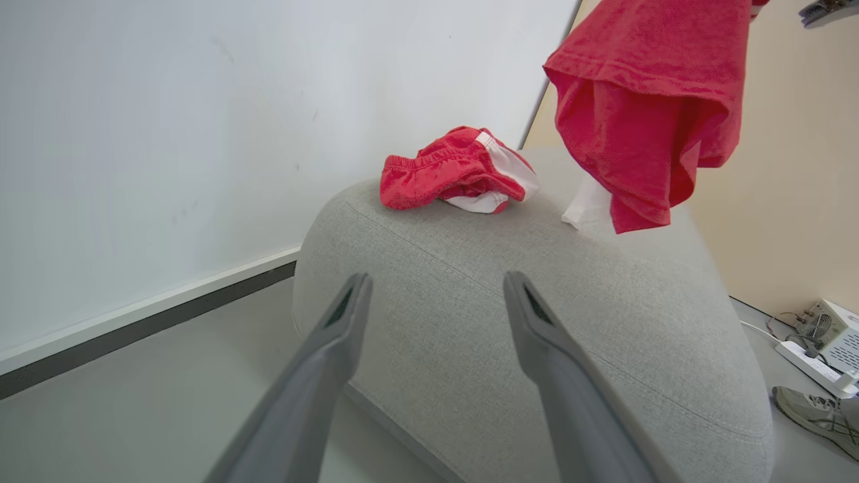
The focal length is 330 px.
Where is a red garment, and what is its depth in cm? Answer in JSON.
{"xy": [466, 170], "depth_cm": 35.4}
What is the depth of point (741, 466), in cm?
25.1
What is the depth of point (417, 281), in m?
0.338
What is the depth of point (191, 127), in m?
0.425
